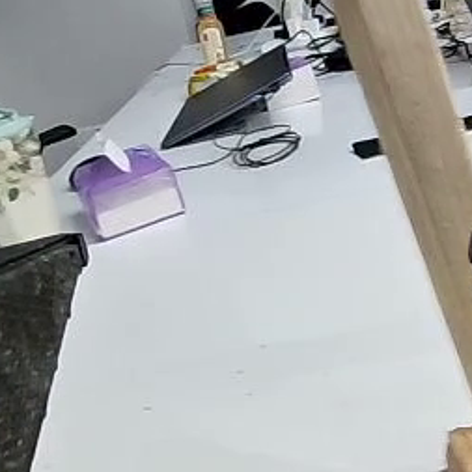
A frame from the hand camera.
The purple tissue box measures 100 mm across.
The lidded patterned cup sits 534 mm from the camera.
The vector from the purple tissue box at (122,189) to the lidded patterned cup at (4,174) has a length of 110 mm.
